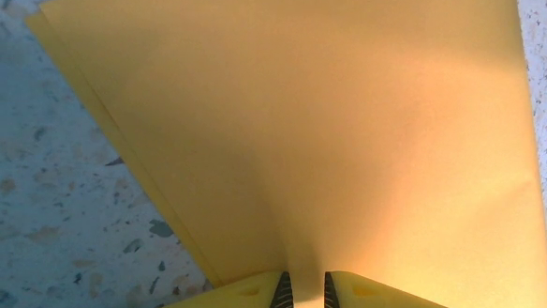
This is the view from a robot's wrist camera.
the paper near (309, 99) from gripper fingertips: 4.8 cm
